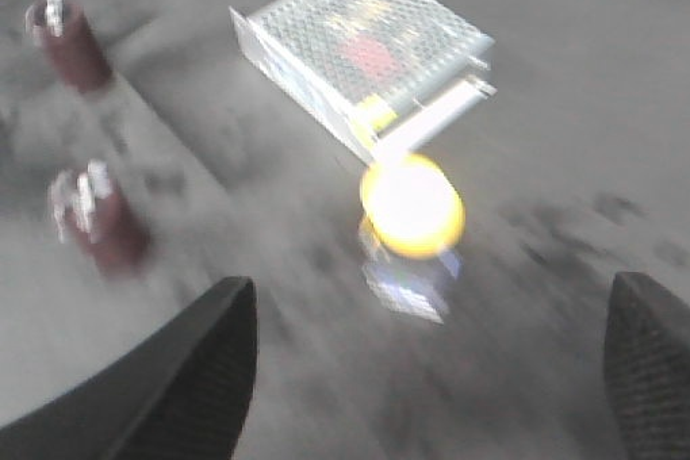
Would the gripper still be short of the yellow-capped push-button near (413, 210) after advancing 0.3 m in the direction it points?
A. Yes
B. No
B
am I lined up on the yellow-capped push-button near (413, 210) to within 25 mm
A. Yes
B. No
B
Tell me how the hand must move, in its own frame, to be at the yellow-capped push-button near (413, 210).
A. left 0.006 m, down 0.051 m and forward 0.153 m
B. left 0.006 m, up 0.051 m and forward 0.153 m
A
